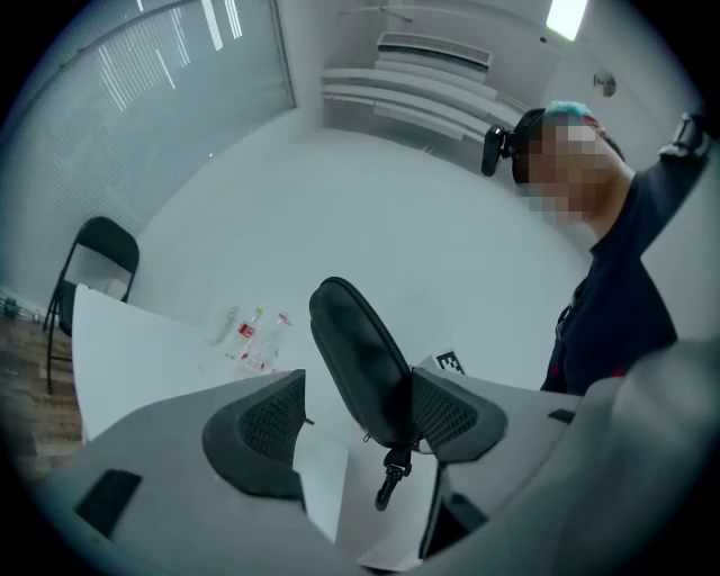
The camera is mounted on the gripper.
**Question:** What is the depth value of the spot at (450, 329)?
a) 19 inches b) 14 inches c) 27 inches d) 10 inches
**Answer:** c

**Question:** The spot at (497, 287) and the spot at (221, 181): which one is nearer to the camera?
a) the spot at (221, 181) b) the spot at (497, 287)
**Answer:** b

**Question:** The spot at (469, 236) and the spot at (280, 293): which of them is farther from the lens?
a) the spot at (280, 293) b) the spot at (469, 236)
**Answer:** b

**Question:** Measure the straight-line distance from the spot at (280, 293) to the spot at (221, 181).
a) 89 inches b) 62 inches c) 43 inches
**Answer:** c

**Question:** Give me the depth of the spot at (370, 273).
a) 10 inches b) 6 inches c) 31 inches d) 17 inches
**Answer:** c

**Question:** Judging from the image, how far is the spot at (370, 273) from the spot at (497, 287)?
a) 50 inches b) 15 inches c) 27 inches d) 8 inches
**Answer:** c

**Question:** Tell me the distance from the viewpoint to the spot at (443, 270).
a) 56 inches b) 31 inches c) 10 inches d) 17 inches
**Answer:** b

